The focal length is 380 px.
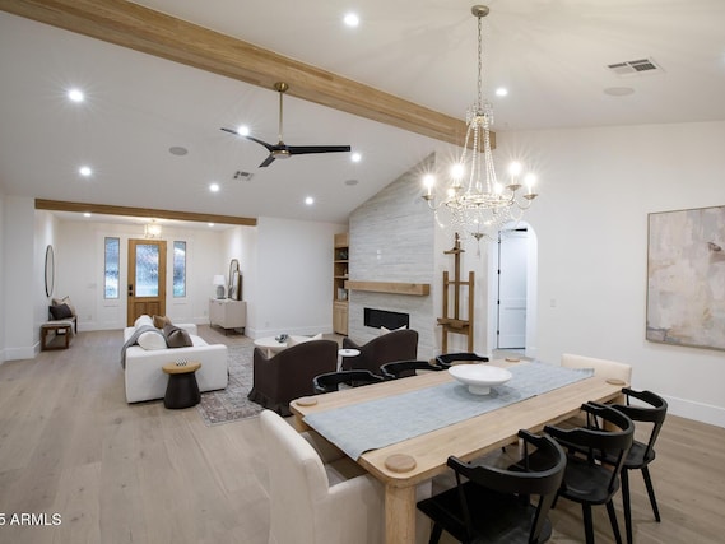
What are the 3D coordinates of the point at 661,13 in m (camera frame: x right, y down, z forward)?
(1.78, -1.53, 2.17)

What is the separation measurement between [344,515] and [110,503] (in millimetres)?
1882

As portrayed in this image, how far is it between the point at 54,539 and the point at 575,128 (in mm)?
5869

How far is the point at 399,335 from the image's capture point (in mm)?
4583

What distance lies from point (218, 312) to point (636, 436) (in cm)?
836

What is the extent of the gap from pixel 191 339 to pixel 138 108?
2902mm

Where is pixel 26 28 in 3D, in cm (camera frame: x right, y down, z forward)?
(-278, -202, 325)

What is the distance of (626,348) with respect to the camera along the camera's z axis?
13.7 ft

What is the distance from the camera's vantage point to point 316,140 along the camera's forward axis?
560cm

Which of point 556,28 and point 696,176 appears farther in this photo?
point 696,176

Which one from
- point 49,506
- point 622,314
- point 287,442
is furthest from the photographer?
point 622,314

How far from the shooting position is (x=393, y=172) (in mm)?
7006

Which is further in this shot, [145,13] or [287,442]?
[145,13]

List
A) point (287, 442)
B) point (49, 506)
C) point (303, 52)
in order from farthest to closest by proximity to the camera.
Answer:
point (303, 52), point (49, 506), point (287, 442)

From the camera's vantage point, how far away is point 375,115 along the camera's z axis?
4.19 meters

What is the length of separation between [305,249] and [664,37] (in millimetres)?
7465

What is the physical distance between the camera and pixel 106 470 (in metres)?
2.88

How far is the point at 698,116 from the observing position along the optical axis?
138 inches

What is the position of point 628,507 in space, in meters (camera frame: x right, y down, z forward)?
(1.47, 1.30, 2.03)

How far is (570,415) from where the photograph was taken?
1999 millimetres

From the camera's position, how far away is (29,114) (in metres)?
4.41

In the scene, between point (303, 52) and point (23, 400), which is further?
point (23, 400)

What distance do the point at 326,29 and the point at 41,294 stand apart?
7323 millimetres
